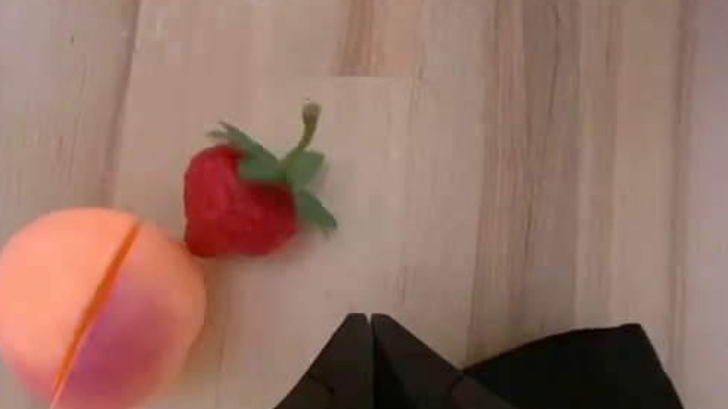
If a tool sweeps the strawberry seen at (250, 203) leftward in the camera image, does the strawberry seen at (250, 203) get closer to the peach-coloured ball?
[A] no
[B] yes
B

To crop this photo so the peach-coloured ball is cut out but the strawberry seen at (250, 203) stays in, which side should be trimmed: left or right?
[A] left
[B] right
A

With a gradient filter shading the upper part of the frame, which of the peach-coloured ball or the strawberry seen at (250, 203) receives heavier shading?
[A] the peach-coloured ball
[B] the strawberry
B

